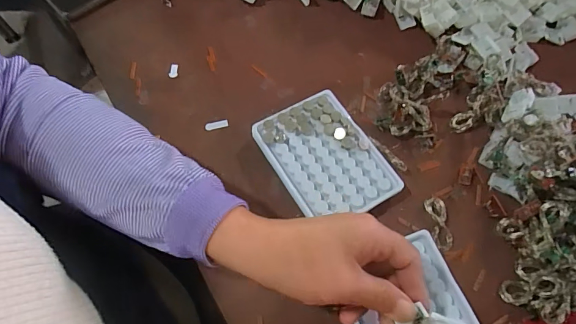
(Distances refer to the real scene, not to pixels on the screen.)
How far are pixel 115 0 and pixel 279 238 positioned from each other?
38.4 centimetres

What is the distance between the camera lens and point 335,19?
47.2 centimetres

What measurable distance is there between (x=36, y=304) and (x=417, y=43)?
0.445m

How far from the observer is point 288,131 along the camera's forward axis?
0.381 metres

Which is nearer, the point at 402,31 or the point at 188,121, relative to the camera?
the point at 188,121

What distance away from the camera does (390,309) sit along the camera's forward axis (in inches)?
10.60

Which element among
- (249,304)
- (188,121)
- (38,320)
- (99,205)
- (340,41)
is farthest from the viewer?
(340,41)

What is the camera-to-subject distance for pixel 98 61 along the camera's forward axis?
1.413ft

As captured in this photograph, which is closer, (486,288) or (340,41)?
(486,288)

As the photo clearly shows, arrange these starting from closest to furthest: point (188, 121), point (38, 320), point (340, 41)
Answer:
point (38, 320) → point (188, 121) → point (340, 41)

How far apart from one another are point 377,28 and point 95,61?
334 mm

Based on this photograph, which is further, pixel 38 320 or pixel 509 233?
pixel 509 233

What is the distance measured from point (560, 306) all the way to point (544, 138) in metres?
0.154

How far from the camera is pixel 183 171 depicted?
0.275m

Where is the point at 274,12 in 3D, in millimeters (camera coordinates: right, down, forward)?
(-17, -188, 480)

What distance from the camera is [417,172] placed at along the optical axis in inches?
15.07

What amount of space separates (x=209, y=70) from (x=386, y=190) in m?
0.236

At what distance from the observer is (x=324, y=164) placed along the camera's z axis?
36.9 centimetres

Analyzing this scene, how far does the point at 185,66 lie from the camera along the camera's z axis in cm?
43.3

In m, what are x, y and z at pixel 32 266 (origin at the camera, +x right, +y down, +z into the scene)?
(-0.155, 0.063, 0.231)

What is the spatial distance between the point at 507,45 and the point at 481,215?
216 millimetres

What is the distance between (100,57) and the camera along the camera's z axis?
0.433 meters

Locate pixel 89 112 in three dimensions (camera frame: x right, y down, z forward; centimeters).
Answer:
(-15.5, -3.9, 29.8)
